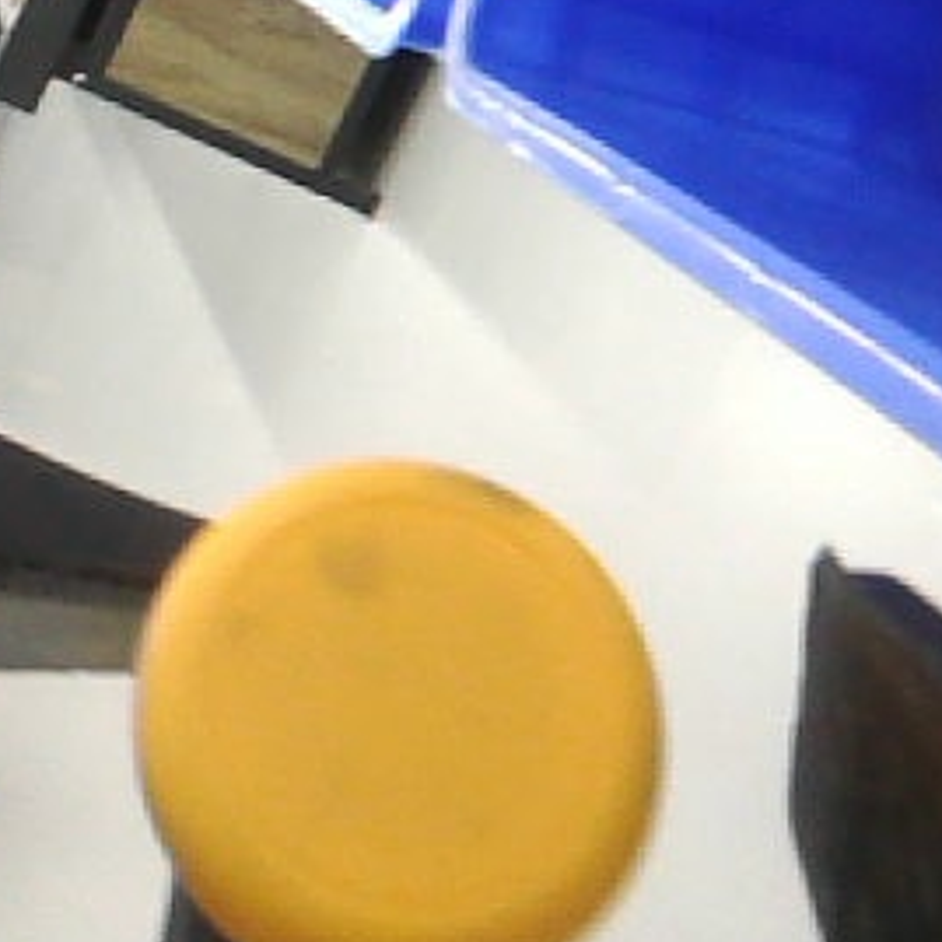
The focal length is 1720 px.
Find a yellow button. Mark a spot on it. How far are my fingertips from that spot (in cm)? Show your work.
Where the fingertips would meet: at (377, 720), depth ≈ 11.7 cm
Yellow button: at (400, 709), depth ≈ 12.1 cm
Ahead = object depth - fingertip depth = 12.1 - 11.7 = 0.4 cm
Right of the fingertips ≈ 0.2 cm
Down from the fingertips ≈ 0.1 cm
Distance = sqrt(ahead^2 + right^2 + down^2) = sqrt(0.4^2 + 0.2^2 + 0.1^2) = 0.5 cm
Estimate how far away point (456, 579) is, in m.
0.126
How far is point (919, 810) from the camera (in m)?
0.095
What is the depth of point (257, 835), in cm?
11.7
